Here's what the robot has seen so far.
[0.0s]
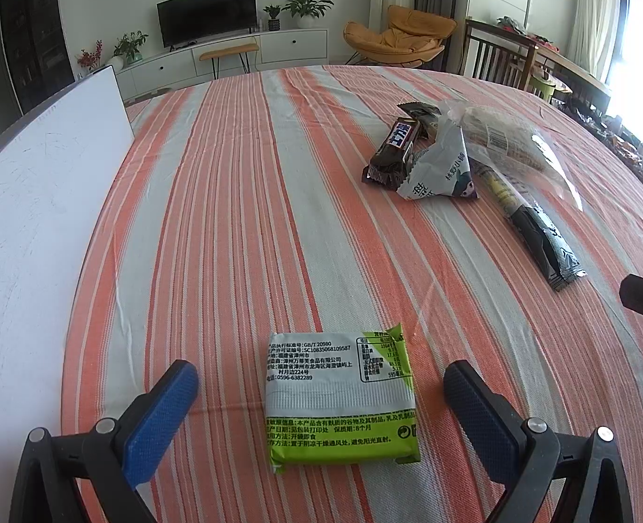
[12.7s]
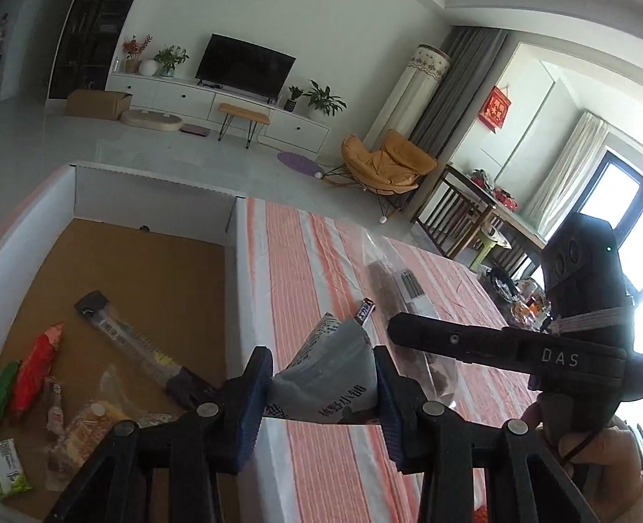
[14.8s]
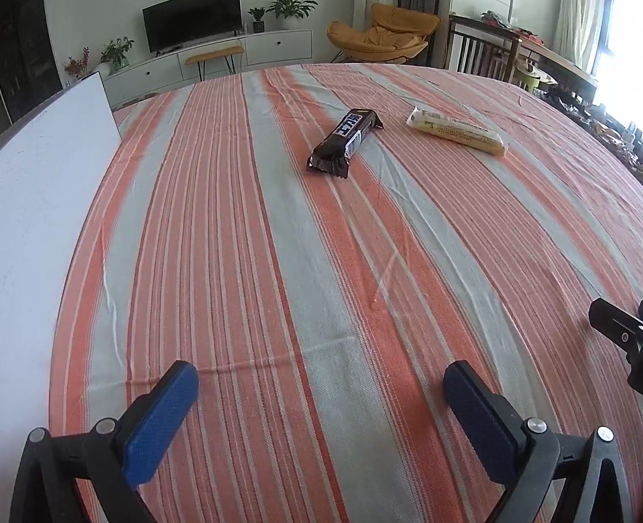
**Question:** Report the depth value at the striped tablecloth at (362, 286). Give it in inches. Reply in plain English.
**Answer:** 5.4 inches.

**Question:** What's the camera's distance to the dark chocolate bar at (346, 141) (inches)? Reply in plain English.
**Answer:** It's about 7.7 inches away.

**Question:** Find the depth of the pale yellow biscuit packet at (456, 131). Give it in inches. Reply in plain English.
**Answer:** 9.2 inches or so.

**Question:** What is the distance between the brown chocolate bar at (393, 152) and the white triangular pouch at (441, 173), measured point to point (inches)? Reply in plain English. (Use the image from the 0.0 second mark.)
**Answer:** Around 1.6 inches, point to point.

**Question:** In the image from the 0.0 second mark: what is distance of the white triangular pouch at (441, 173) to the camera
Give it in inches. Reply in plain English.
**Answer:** It's about 6.4 inches away.

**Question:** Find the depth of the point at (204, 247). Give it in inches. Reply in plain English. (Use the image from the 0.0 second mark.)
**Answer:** Roughly 6.1 inches from the viewpoint.

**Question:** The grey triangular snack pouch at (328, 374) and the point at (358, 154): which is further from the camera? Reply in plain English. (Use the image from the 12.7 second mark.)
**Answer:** the point at (358, 154)

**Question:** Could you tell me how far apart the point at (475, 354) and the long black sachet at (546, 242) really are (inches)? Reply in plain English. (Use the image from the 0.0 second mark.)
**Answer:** Around 3.9 inches, point to point.

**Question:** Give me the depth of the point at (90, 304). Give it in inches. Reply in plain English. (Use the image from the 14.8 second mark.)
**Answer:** It's 5.1 inches away.

